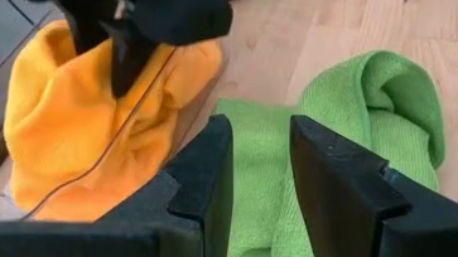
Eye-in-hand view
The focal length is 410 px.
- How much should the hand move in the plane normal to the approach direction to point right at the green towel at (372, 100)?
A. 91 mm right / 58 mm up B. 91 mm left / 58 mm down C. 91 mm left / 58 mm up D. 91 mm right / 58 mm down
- D. 91 mm right / 58 mm down
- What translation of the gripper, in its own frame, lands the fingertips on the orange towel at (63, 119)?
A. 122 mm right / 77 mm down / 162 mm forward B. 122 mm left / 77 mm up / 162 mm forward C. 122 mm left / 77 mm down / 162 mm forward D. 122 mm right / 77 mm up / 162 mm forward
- C. 122 mm left / 77 mm down / 162 mm forward
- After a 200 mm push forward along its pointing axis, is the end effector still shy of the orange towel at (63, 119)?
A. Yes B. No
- B. No
